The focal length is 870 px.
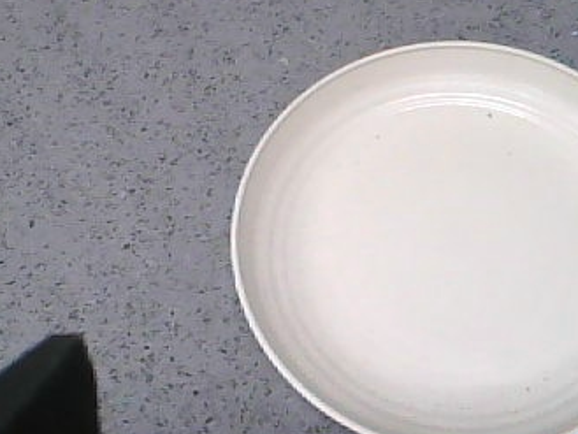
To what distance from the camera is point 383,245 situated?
39.1 centimetres

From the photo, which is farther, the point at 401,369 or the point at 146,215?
the point at 146,215

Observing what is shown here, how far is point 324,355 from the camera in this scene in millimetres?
365

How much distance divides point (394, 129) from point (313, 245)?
0.071 meters

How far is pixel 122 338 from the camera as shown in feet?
1.293

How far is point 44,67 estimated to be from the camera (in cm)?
47.2

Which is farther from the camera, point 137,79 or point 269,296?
point 137,79

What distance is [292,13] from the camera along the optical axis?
472mm

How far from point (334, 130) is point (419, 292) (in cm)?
8.9

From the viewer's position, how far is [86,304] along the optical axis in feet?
1.325

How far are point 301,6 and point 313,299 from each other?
17.7 cm

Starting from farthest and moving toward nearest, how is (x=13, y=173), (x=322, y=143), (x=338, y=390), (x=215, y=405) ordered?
(x=13, y=173) → (x=322, y=143) → (x=215, y=405) → (x=338, y=390)

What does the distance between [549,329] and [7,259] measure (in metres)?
0.247

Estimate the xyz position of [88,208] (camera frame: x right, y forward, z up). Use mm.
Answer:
(-95, 428, 5)

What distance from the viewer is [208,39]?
46.9cm

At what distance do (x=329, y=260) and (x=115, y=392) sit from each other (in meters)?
0.106

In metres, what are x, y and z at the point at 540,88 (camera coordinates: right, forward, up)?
(0.120, 0.407, 0.061)

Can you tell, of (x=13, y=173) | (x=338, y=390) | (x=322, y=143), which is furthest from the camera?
(x=13, y=173)

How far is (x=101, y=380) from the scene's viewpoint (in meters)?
0.386

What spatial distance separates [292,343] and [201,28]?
19.5 cm

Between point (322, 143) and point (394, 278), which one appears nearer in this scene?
point (394, 278)

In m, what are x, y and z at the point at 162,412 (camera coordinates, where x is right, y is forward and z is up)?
(-0.052, 0.377, -0.081)

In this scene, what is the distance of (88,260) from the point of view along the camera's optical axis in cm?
41.5
